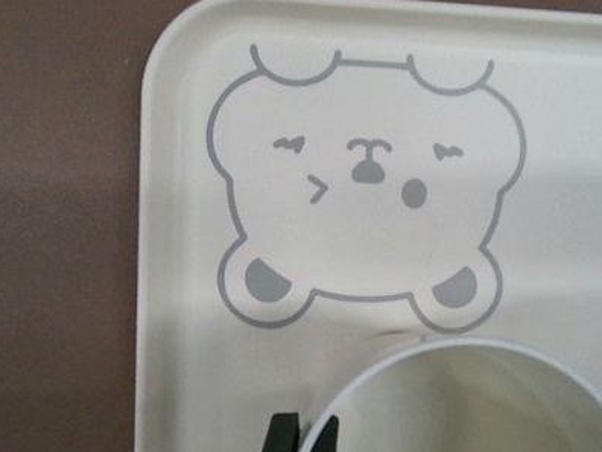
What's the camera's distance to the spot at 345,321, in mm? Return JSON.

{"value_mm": 194}

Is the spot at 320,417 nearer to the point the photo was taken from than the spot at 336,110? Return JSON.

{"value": true}

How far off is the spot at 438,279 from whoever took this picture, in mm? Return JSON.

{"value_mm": 194}

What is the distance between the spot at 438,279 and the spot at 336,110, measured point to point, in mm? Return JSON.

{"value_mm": 65}

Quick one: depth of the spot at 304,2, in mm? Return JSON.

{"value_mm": 182}

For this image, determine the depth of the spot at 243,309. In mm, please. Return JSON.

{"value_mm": 194}

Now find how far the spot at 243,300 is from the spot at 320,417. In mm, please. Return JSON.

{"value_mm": 59}

